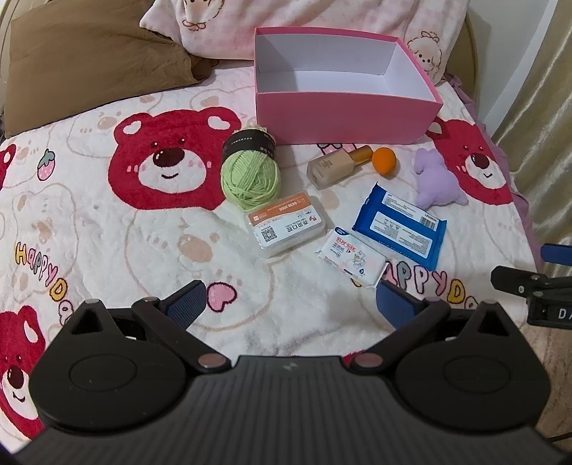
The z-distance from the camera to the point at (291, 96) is 31 cm.
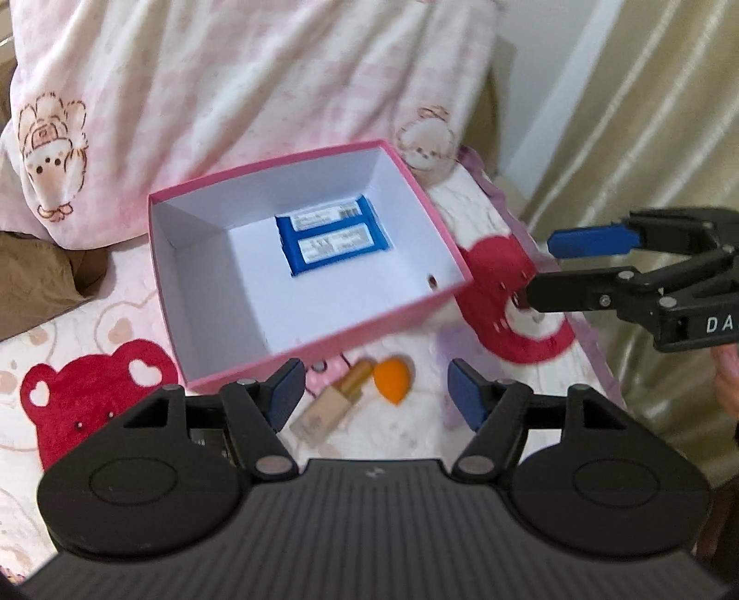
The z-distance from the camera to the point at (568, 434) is 7 cm.
